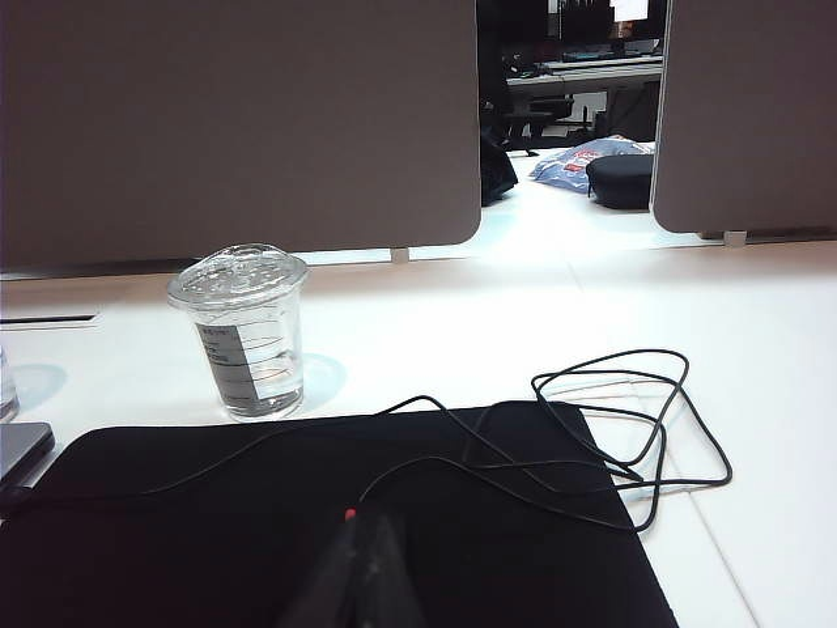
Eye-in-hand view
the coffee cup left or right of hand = Left
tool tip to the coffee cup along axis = 27.2 cm
